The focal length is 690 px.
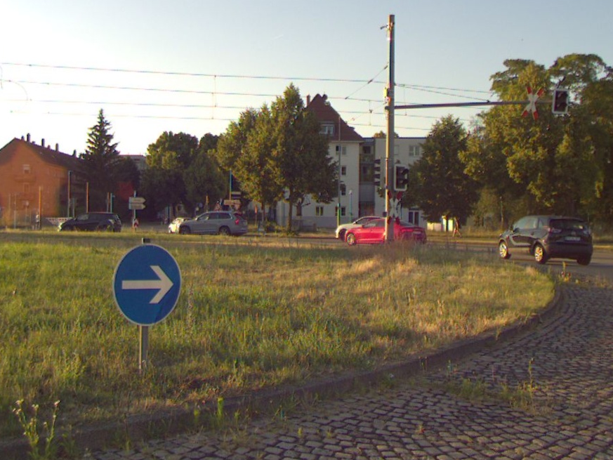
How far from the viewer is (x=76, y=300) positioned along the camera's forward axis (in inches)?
302

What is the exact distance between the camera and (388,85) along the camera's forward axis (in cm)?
2665

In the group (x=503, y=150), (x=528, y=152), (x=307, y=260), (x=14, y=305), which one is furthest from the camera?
(x=503, y=150)

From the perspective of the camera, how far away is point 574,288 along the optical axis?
43.6 ft

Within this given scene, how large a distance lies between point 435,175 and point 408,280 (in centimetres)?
4894

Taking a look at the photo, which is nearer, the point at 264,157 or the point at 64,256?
the point at 64,256

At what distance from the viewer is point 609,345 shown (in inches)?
303

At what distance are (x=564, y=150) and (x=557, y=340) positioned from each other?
1581 inches

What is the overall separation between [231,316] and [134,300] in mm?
2458

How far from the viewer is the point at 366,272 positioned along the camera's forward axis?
1357 centimetres

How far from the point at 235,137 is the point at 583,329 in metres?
61.2

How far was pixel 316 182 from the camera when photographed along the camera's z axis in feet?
186

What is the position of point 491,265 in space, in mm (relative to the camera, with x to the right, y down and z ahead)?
(4083, 764, 16174)

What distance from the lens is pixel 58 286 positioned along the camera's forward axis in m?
8.92

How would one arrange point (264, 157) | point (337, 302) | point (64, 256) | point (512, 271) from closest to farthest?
point (337, 302) → point (64, 256) → point (512, 271) → point (264, 157)

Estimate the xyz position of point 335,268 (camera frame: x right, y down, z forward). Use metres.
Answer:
(0.54, 0.72, 13.77)

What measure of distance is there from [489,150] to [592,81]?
9824 mm

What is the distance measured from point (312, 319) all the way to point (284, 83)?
53471 mm

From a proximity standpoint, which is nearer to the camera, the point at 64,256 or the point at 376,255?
the point at 64,256

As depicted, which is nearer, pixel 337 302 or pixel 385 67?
pixel 337 302

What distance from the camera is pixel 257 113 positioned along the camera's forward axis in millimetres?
58463

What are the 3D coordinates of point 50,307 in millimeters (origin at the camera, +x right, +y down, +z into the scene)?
(-2843, 832, 7450)

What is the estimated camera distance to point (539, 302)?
10.2 meters
